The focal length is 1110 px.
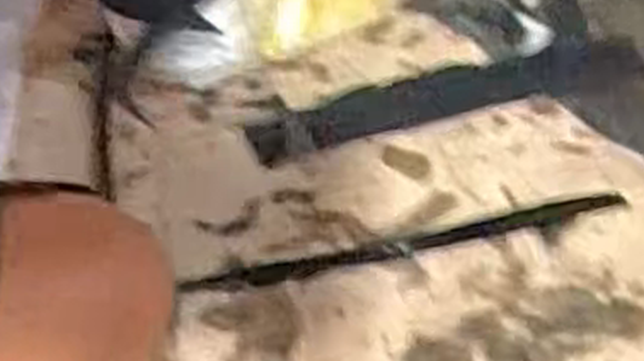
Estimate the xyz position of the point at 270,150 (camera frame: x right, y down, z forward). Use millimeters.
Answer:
(-31, -18, 674)

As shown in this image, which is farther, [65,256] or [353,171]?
[353,171]

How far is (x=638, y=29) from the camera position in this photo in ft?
2.309

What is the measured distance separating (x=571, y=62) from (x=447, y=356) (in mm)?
221

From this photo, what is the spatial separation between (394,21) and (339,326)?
0.213m

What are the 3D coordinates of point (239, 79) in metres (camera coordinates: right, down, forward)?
(-0.051, -0.063, 0.695)

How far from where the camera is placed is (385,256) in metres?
0.616

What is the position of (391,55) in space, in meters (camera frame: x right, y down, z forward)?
(0.044, -0.079, 0.697)

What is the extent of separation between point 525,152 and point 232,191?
173 mm

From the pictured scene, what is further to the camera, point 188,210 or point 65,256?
point 188,210

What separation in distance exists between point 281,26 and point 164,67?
0.073 m

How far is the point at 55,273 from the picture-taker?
0.490 meters

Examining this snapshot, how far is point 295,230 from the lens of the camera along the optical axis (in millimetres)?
635

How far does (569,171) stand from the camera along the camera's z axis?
0.638 m

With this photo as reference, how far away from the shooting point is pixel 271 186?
65.2 cm

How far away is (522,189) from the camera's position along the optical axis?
63.2 cm

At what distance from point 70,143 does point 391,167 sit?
0.655 feet

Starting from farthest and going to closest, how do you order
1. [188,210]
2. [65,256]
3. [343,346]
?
[188,210], [343,346], [65,256]

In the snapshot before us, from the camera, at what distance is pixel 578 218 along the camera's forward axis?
0.616 meters

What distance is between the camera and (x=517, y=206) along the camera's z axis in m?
0.626

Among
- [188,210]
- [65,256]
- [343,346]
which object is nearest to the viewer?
[65,256]

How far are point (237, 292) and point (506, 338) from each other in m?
0.147

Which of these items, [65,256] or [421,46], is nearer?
[65,256]
